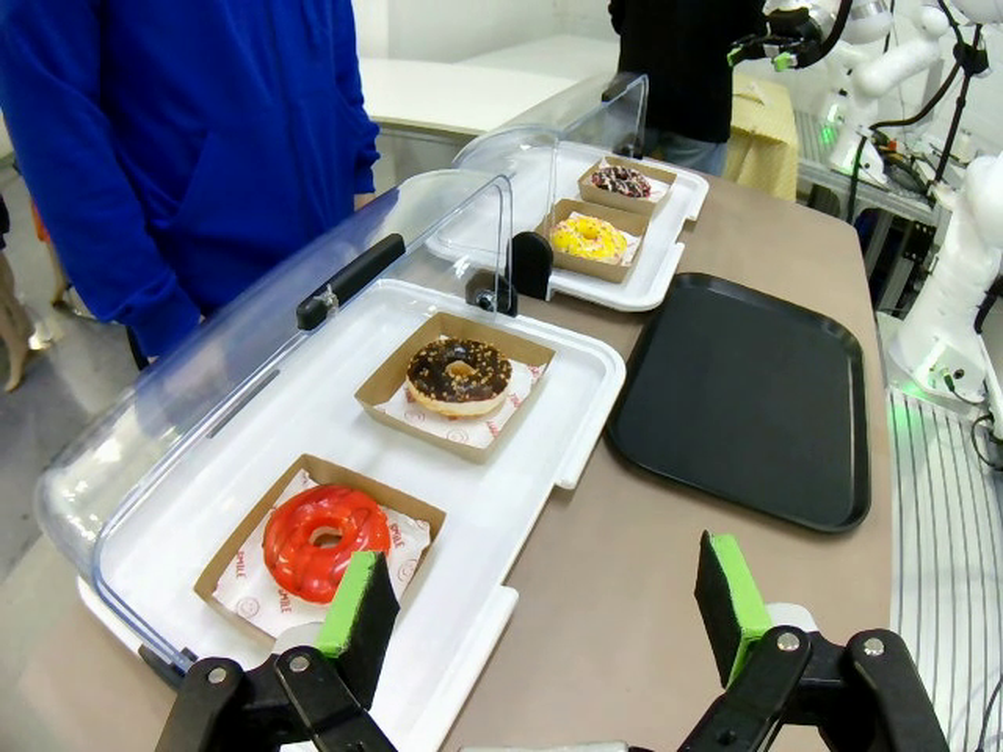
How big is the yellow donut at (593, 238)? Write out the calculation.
Physical size ≈ 9.5 cm
Edges: (553, 229), (626, 247)
Apparent size = √((626 − 553)² + (247 − 229)²) = 75 px
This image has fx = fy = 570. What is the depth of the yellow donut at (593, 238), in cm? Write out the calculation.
Depth = focal length × physical size ÷ apparent size = 570 × 9.5 ÷ 75 = 72.2 cm
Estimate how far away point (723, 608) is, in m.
0.109
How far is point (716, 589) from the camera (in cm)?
11.6
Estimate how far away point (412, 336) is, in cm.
53.3
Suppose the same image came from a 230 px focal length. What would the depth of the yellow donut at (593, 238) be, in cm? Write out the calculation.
Depth = focal length × physical size ÷ apparent size = 230 × 9.5 ÷ 75 = 29.1 cm
